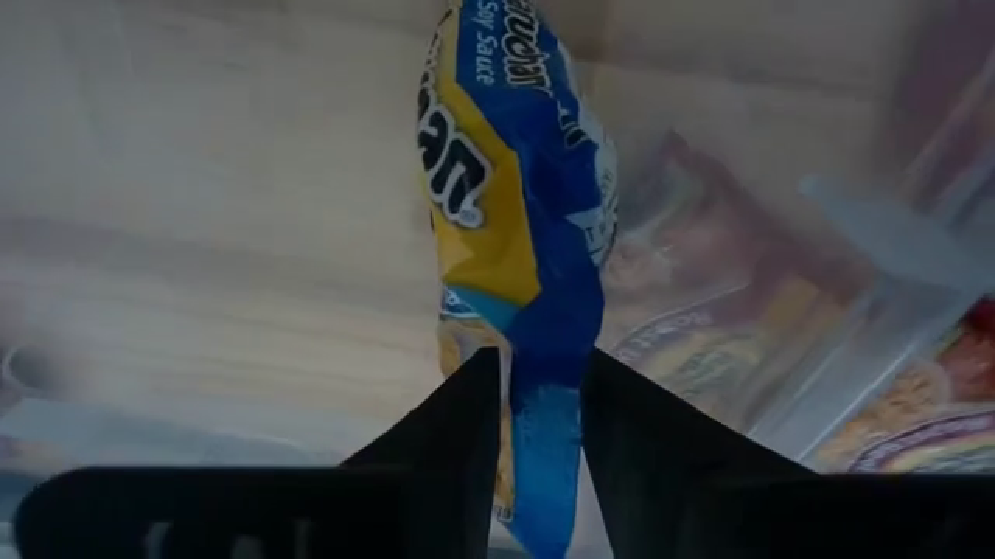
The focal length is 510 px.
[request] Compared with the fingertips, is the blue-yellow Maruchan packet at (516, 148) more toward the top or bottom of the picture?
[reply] Top
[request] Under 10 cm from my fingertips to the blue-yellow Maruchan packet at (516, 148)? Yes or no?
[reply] Yes
